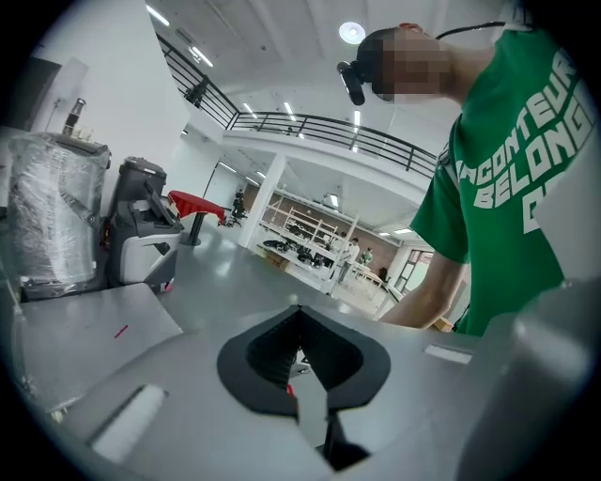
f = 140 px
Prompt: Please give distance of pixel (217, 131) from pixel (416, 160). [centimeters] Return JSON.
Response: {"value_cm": 524.4}

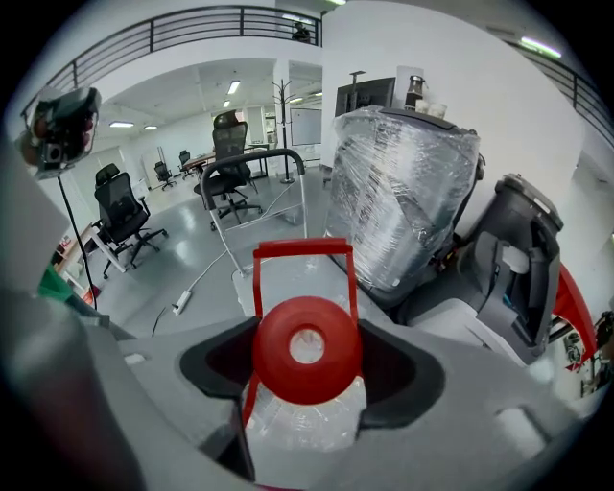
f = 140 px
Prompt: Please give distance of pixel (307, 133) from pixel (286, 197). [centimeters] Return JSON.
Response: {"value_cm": 223.0}

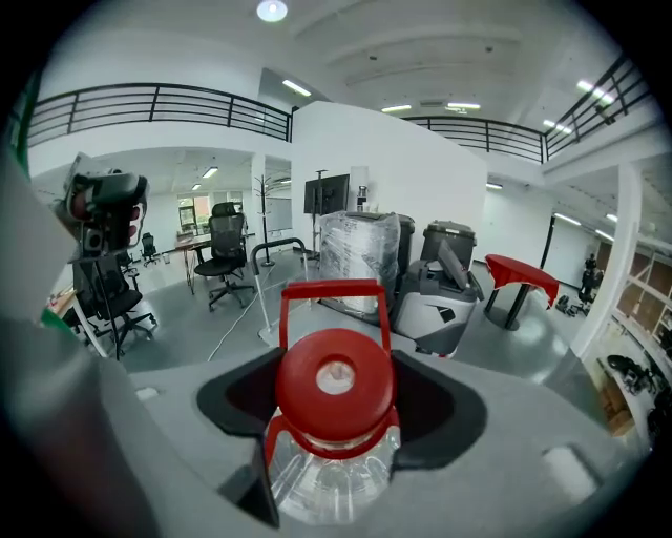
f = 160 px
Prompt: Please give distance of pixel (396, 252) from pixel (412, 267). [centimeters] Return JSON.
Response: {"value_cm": 21.9}

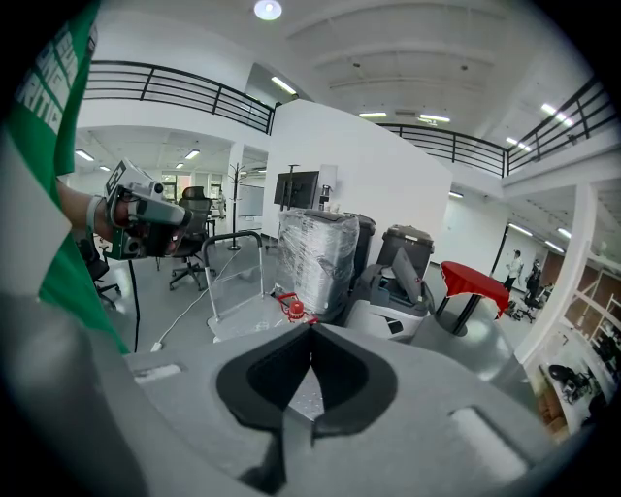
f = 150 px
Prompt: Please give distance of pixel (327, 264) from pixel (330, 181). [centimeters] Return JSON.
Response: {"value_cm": 161.3}

